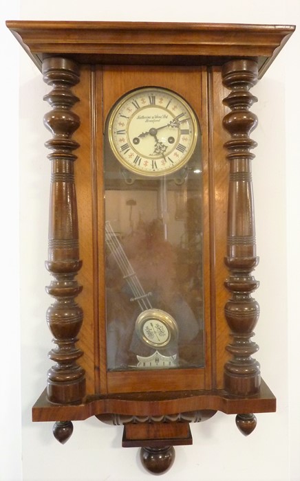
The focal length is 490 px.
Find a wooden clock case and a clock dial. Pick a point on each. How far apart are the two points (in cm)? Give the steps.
Wooden clock case: at (79, 220), depth ~ 83.9 cm
Clock dial: at (153, 131), depth ~ 85.3 cm
Offset across the image ~ 20.2 cm
Depth offset = 85.3 - 83.9 = 1.4 cm
Straight-line distance = sqrt(offset across the image**2 + depth offset**2) = sqrt(20.2**2 + 1.4**2) = 20.2 cm
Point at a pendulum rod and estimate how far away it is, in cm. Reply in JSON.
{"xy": [126, 269], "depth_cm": 85.6}
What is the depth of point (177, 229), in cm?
85.9
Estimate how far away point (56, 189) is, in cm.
81.5
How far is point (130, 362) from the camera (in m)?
0.853
